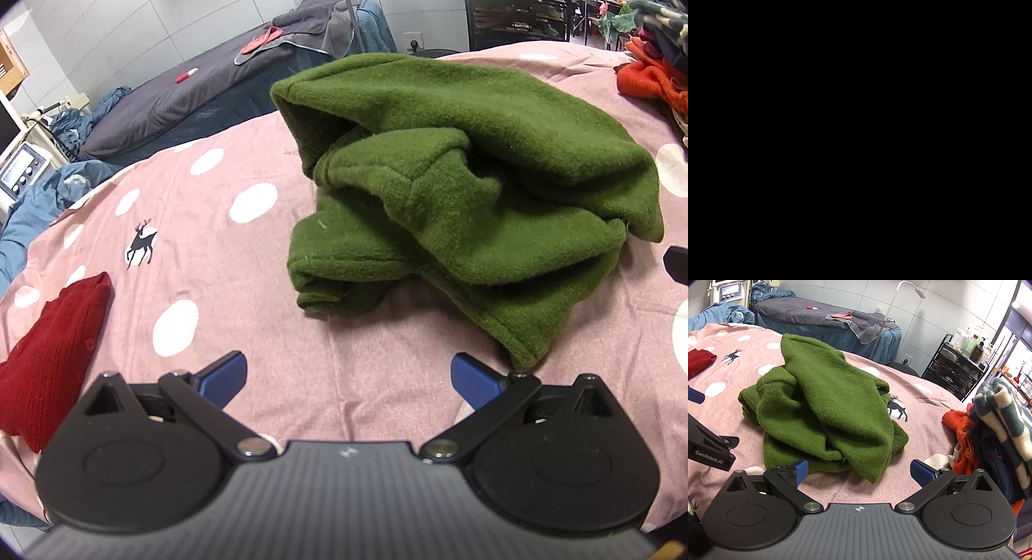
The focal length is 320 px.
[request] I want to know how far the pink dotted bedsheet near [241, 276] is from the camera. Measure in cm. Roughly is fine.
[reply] About 32 centimetres from the camera.
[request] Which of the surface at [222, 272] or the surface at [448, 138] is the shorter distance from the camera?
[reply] It looks like the surface at [448, 138] is nearer.
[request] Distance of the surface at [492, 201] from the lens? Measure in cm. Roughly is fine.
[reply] Close to 16 centimetres.
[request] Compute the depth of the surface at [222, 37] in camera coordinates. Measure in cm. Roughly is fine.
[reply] 124 centimetres from the camera.
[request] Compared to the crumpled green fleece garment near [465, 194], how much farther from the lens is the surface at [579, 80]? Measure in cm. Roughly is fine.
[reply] 15 centimetres behind.
